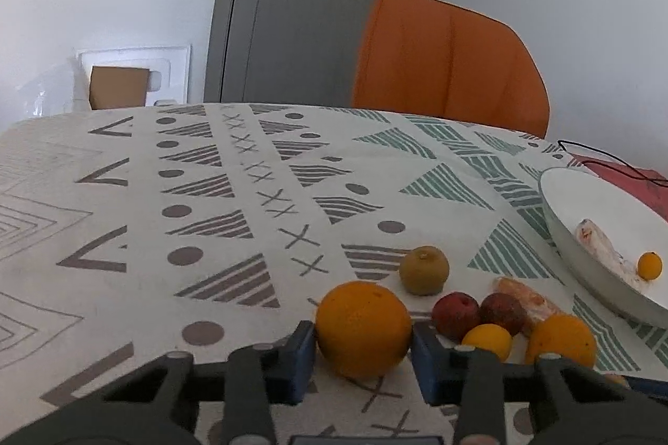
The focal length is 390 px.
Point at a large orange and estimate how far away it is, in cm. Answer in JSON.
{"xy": [364, 329], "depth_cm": 13.9}
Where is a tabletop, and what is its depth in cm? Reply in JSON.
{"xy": [106, 213], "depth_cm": 19.7}
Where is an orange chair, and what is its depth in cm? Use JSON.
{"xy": [448, 60], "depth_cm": 71.9}
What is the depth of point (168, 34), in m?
1.200
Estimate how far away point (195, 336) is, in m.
0.153
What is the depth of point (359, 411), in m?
0.149
